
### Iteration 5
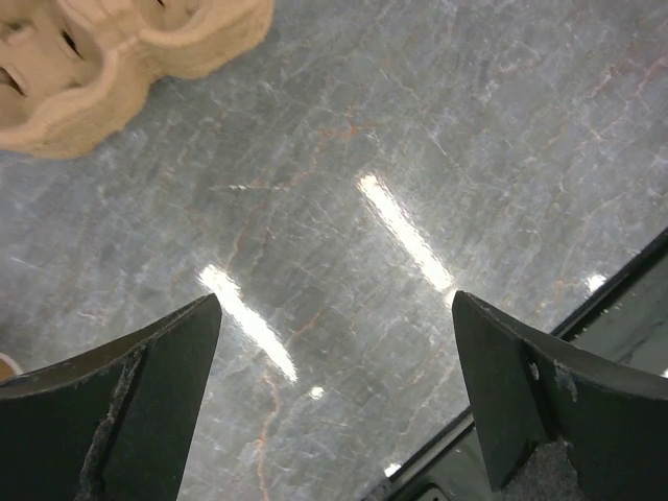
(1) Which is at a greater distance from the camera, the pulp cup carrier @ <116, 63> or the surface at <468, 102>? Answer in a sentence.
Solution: Comparing how far the pulp cup carrier @ <116, 63> and the surface at <468, 102> are from the camera, the farther is the surface at <468, 102>.
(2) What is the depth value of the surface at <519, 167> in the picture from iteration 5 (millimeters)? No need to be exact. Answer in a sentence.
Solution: The surface at <519, 167> in the picture from iteration 5 sits 412 mm from the camera.

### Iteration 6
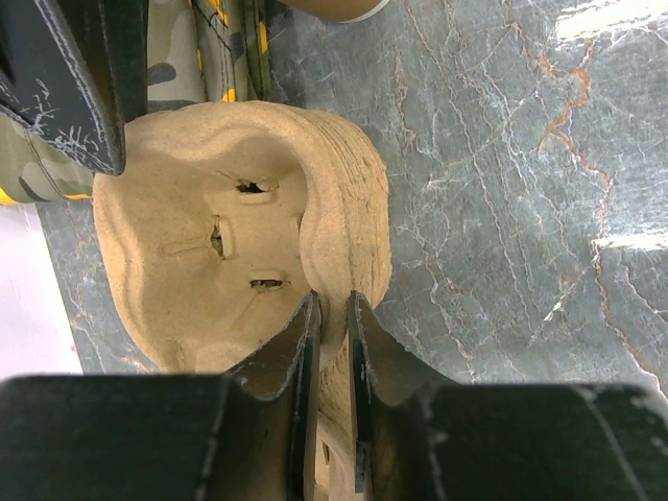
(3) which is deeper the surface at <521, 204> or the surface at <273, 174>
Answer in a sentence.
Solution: Between the surface at <521, 204> and the surface at <273, 174>, the more distant from the lens is the surface at <521, 204>.
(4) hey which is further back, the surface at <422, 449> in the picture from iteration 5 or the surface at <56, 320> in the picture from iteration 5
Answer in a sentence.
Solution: For the surface at <422, 449> in the picture from iteration 5 versus the surface at <56, 320> in the picture from iteration 5, the deeper object is the surface at <422, 449> in the picture from iteration 5.
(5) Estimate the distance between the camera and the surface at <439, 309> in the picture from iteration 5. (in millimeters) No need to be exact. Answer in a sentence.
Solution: The camera is separated from the surface at <439, 309> in the picture from iteration 5 by 411 mm.
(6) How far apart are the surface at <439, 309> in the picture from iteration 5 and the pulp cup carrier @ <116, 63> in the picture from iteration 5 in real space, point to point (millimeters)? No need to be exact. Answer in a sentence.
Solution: As the crow flies, the surface at <439, 309> in the picture from iteration 5 to the pulp cup carrier @ <116, 63> in the picture from iteration 5 is 335 mm.
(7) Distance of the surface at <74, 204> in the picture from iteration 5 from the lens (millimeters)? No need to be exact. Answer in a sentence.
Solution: The surface at <74, 204> in the picture from iteration 5 sits 335 mm from the camera.
